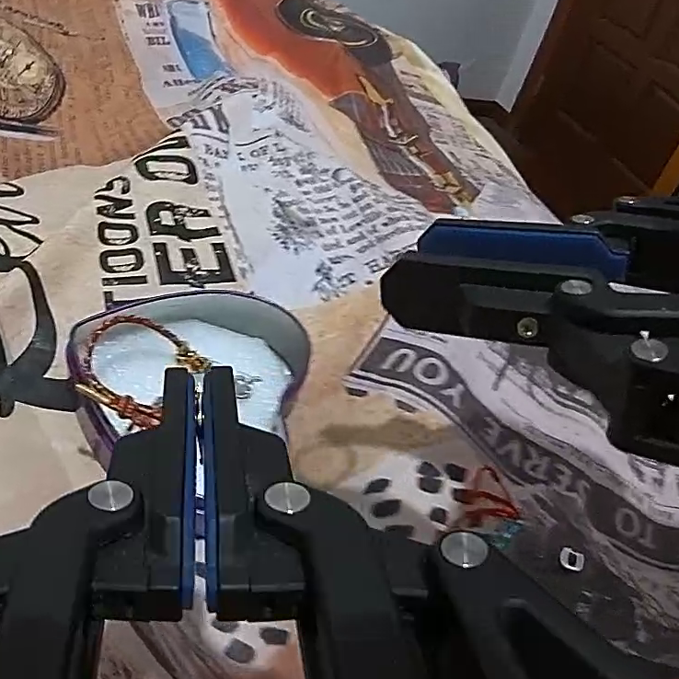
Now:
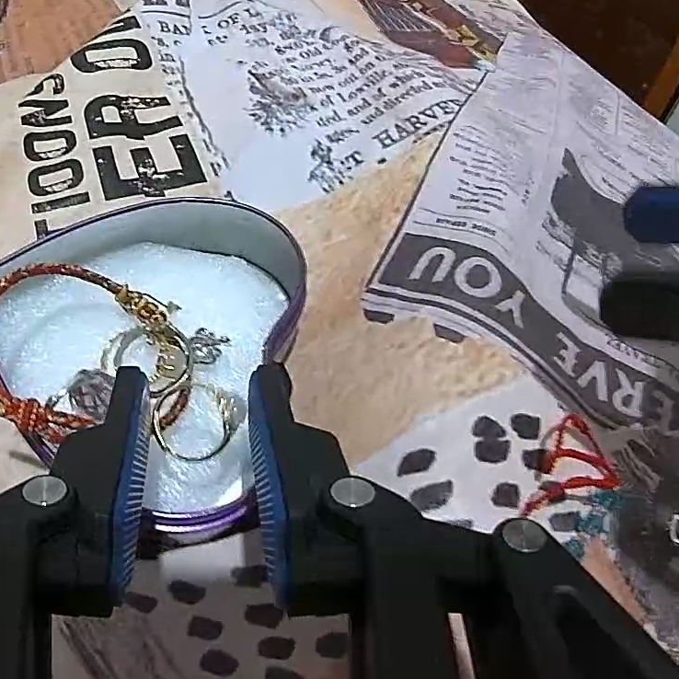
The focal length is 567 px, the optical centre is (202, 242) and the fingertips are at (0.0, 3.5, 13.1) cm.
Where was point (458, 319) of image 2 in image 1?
[413, 397]
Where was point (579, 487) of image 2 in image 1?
[491, 517]
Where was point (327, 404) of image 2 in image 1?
[314, 450]
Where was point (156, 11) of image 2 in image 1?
[203, 134]
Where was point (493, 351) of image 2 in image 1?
[436, 420]
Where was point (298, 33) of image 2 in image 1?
[314, 170]
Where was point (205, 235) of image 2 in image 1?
[237, 320]
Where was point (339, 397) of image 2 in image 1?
[323, 444]
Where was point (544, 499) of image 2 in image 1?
[465, 522]
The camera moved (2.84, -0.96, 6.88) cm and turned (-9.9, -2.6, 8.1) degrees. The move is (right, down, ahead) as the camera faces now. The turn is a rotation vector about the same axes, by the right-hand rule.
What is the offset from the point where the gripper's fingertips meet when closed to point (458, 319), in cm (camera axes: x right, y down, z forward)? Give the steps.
Match in image 1: (413, 397)
Lens distortion: too large to triangulate
Depth ≈ 15.6 cm
Right of the camera ≈ 7.7 cm
Down from the camera ≈ 2.3 cm
From the fingertips = (right, down, depth) - fingertips = (7.7, 2.3, 15.6) - (0.0, 3.5, 13.1) = (7.7, -1.2, 2.5) cm
Between the fingers? no
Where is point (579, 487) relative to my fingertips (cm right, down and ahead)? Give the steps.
Match in image 1: (491, 517)
Lens distortion: large, but it mostly cancels out here
Without the rotation = (491, 517) rotated by (9.9, 2.6, -8.1) degrees = (534, 367)
Parallax in y = 367 - 487 = -120 px
Pixels from centre = 367 - 242 = 125 px
Depth = (focal length × move down - pixels from centre × move ahead) / parallax = (567 × (-0.96) - 125 × 6.88) / (-120) = (-544.32 - 860) / (-120) = -1404.32 / (-120) = 11.7 cm
Right of the camera ≈ 10.1 cm
Down from the camera ≈ 6.6 cm
From the fingertips = (right, down, depth) - fingertips = (10.1, 6.6, 11.7) - (0.0, 3.5, 13.1) = (10.1, 3.1, -1.4) cm
Between the fingers? no
